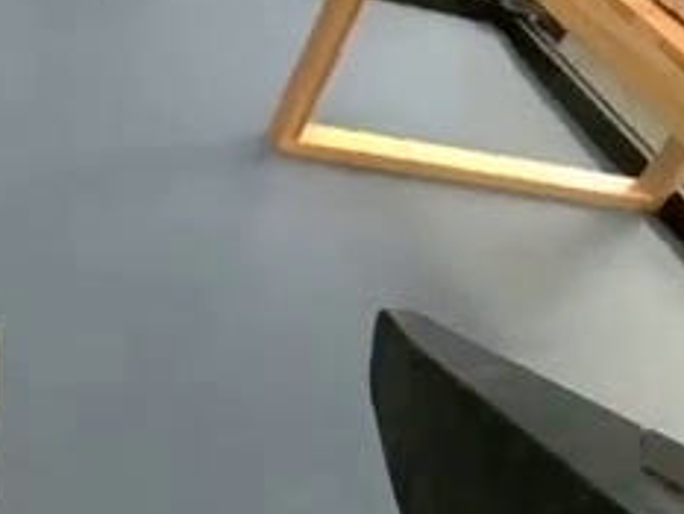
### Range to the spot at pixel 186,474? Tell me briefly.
Roughly 12.4 in.

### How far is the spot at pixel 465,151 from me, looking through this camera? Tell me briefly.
23.0 in or so.

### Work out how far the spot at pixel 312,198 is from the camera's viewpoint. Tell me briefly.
Roughly 18.8 in from the viewpoint.

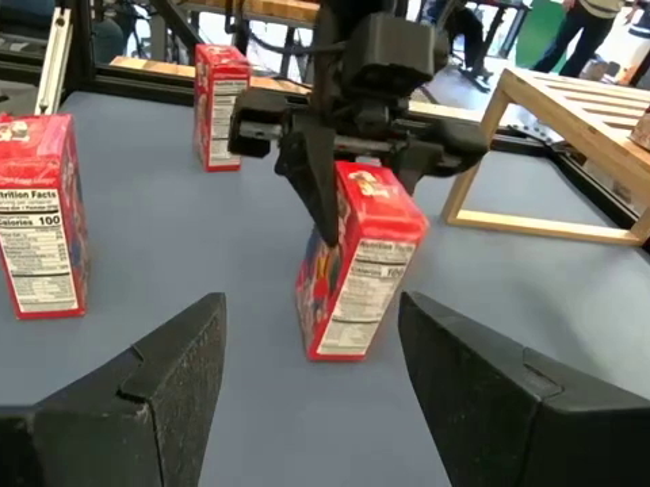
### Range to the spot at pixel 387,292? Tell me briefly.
Roughly 11.0 in.

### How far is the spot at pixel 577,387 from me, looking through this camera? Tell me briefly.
2.6 in or so.

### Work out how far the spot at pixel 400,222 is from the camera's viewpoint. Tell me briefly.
Roughly 10.0 in from the viewpoint.

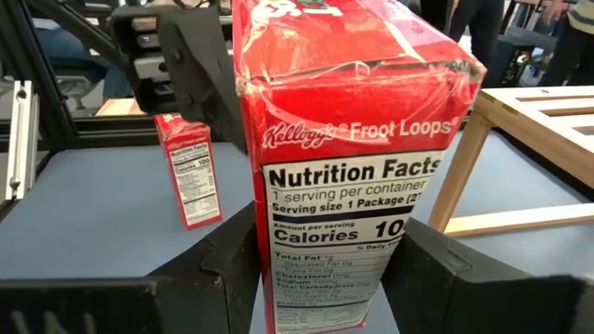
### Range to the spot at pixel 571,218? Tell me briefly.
Roughly 14.3 in.

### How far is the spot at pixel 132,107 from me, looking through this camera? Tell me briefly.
22.4 in or so.

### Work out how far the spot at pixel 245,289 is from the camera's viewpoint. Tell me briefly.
Roughly 2.8 in from the viewpoint.

